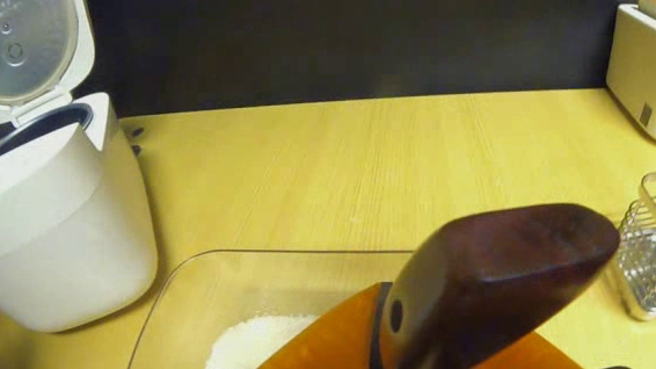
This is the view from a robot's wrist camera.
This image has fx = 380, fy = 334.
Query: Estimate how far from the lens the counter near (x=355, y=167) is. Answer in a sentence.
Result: The depth of the counter near (x=355, y=167) is 454 mm.
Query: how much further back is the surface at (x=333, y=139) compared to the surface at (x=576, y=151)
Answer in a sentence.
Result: From the camera, the surface at (x=333, y=139) is more distant than the surface at (x=576, y=151) by 120 mm.
